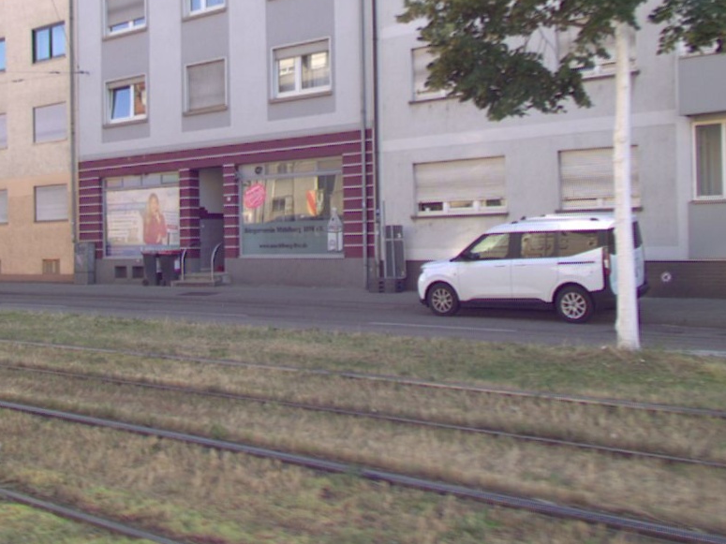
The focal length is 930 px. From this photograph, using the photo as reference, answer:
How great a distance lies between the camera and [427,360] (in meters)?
10.4

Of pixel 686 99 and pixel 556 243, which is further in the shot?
pixel 686 99

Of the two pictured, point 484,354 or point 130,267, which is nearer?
point 484,354

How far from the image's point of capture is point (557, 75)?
10.7m

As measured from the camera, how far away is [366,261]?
78.3 ft

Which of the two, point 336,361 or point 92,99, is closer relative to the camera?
point 336,361

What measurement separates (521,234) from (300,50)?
10.3m

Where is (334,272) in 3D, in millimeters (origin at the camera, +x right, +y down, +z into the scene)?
(-789, 30, 24556)

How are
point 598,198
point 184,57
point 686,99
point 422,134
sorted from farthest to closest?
point 184,57, point 422,134, point 598,198, point 686,99

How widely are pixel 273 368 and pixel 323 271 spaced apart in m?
15.2

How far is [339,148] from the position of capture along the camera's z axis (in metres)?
24.3

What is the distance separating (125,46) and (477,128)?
13.1 metres

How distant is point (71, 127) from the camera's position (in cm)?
3069

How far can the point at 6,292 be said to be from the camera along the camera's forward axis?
2981cm

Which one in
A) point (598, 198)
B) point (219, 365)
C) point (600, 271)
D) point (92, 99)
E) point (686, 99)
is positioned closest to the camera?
point (219, 365)

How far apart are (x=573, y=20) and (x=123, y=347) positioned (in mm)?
6594

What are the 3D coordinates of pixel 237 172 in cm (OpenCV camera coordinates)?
(-362, -277, 2650)

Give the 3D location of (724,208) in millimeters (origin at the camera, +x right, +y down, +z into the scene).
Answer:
(6874, -1224, 18898)

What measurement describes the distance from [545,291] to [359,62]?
9165mm

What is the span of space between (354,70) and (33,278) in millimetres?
15125

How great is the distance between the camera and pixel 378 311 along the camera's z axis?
2055cm

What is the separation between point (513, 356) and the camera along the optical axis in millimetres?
10836

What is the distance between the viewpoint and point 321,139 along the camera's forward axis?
80.7 feet
